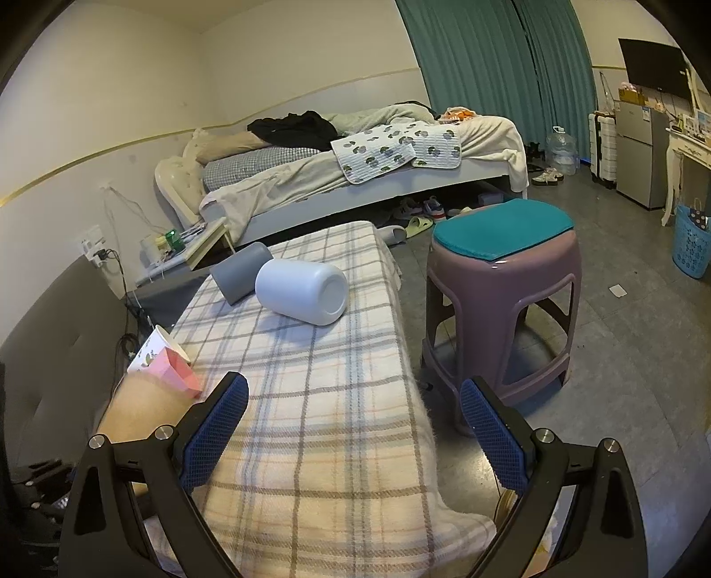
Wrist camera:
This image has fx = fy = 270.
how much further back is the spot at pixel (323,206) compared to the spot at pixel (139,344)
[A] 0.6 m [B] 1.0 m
A
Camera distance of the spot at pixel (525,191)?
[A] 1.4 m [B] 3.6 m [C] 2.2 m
A
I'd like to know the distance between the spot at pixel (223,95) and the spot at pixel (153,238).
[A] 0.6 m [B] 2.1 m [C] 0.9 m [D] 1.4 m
B
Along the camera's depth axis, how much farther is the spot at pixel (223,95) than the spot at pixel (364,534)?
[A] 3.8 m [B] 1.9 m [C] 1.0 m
B
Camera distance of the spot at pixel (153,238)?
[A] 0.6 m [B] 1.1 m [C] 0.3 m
B
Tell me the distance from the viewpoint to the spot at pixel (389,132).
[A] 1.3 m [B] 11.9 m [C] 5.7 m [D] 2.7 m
A
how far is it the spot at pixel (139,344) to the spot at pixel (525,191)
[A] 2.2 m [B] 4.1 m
A
